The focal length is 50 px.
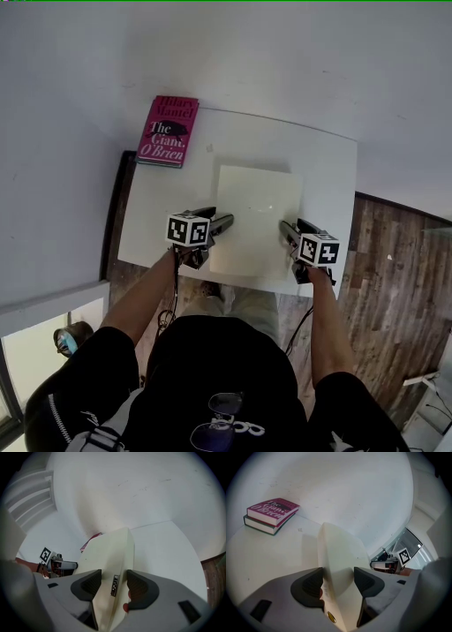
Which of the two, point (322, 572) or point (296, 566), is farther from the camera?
point (296, 566)

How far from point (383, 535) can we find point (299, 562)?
1.264 meters

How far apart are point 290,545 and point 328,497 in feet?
1.151

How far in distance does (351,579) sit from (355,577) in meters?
0.015

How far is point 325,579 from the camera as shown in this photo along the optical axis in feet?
0.270

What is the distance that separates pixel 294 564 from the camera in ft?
0.402

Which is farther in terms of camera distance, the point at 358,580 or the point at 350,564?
the point at 350,564

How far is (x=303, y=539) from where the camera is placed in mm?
208

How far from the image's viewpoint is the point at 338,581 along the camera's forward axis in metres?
0.077

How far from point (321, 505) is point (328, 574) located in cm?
39.3

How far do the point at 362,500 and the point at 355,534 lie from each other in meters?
0.361

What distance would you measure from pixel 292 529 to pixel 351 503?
0.417 metres

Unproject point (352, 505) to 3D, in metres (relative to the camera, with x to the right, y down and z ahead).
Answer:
(0.104, -0.287, 0.367)

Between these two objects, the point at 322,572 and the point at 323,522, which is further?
the point at 323,522

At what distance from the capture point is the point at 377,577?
0.160ft

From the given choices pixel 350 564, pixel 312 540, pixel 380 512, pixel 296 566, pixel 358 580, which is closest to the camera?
pixel 358 580

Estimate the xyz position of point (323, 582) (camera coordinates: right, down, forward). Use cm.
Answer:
(-3.0, 8.0, 8.7)

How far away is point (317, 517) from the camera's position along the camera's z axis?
0.361 metres

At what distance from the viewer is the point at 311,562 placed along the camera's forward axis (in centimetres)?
16.7

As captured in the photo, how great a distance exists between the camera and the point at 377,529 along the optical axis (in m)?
0.675

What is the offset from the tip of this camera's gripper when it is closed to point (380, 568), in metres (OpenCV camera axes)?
(0.144, 0.044, 0.047)

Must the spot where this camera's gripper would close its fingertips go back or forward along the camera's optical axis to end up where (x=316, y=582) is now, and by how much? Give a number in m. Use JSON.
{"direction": "back", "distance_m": 0.043}

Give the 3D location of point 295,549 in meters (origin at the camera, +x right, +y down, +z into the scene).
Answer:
(-0.152, 0.025, 0.158)

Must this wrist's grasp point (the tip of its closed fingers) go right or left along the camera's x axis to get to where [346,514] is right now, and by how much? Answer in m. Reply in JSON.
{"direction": "right", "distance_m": 0.051}

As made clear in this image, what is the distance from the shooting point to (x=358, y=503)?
14.36 inches

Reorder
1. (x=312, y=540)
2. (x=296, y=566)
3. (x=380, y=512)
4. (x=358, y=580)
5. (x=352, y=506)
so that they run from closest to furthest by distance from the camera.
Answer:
(x=358, y=580), (x=296, y=566), (x=312, y=540), (x=352, y=506), (x=380, y=512)

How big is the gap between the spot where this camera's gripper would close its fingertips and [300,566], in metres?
0.129
